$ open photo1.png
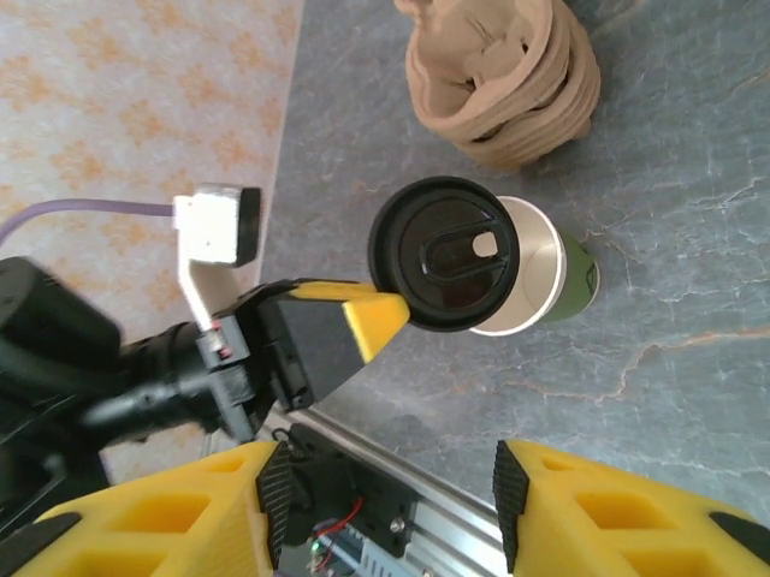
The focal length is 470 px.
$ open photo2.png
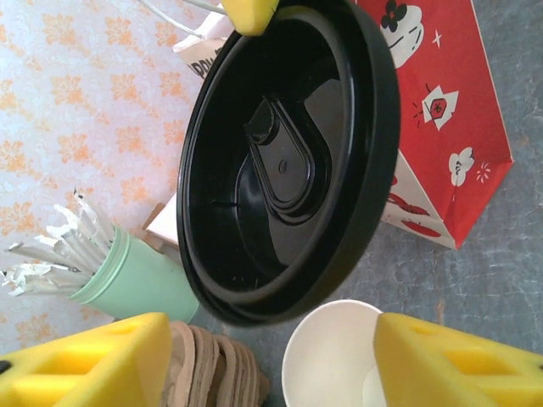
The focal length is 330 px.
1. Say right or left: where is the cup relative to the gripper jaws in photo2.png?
left
